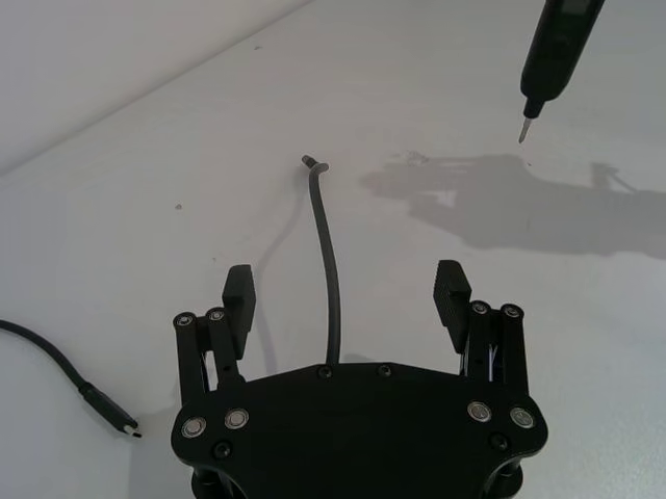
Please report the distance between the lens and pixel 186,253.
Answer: About 25.7 cm
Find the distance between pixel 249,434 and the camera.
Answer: About 9.6 cm
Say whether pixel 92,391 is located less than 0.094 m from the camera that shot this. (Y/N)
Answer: N
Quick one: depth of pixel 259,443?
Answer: About 9.4 cm
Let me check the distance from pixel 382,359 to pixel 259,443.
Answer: About 12.8 cm
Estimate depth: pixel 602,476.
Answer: About 17.2 cm
